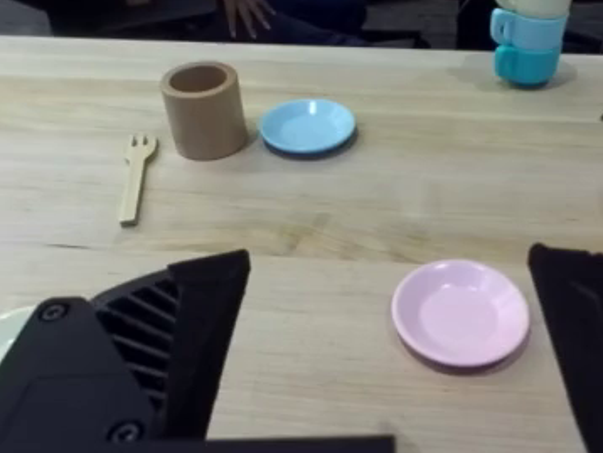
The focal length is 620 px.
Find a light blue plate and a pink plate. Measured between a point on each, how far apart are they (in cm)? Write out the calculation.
Light blue plate: pixel (307, 127), depth: about 51.9 cm
Pink plate: pixel (460, 314), depth: about 36.3 cm
Offset in the image plane: about 17.1 cm
Depth offset = 51.9 - 36.3 = 15.6 cm
Total distance = sqrt(offset in the image plane^2 + depth offset^2) = sqrt(17.1^2 + 15.6^2) = 23.1 cm
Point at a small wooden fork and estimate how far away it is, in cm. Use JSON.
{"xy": [135, 181], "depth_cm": 46.7}
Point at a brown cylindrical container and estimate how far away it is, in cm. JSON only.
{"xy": [202, 110], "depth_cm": 46.1}
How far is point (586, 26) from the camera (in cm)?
222.4
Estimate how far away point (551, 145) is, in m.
0.506
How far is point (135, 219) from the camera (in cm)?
43.3
